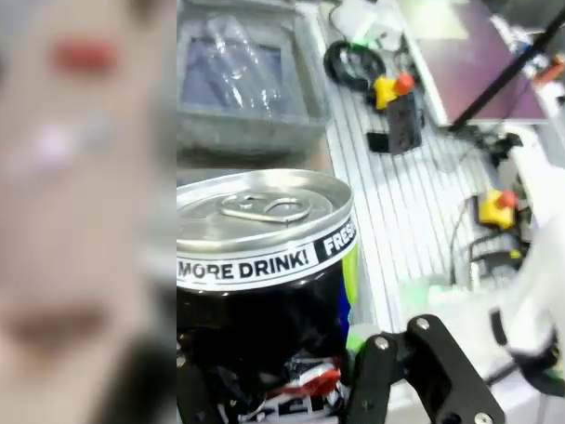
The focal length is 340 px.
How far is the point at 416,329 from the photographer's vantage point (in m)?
0.11

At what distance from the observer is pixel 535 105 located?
72.5cm

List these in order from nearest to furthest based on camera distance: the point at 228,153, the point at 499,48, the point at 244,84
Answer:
the point at 228,153, the point at 244,84, the point at 499,48

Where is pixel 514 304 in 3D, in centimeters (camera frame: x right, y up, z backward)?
(30.2, -11.8, -35.4)

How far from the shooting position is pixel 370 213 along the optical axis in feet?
2.11

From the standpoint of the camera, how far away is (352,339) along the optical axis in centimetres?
10.7

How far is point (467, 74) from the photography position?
0.79 metres

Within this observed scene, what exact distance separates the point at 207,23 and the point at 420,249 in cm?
58.6

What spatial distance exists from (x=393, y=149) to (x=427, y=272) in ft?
0.84

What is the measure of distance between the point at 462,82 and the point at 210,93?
68.6 centimetres

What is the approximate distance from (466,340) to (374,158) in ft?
1.36

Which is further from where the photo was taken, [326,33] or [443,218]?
[326,33]

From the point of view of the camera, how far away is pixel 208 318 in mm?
92

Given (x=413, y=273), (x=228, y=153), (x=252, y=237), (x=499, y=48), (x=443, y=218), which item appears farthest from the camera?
(x=499, y=48)

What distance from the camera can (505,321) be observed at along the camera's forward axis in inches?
14.44

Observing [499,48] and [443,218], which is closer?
[443,218]

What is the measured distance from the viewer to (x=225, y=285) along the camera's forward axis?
0.283ft

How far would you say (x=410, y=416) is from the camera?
525mm

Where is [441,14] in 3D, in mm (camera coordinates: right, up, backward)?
(515, 641, -874)

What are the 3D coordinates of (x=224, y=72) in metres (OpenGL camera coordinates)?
(-0.093, 0.224, -0.508)

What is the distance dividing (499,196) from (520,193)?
116 mm

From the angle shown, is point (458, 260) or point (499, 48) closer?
point (458, 260)

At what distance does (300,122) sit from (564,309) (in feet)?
1.27
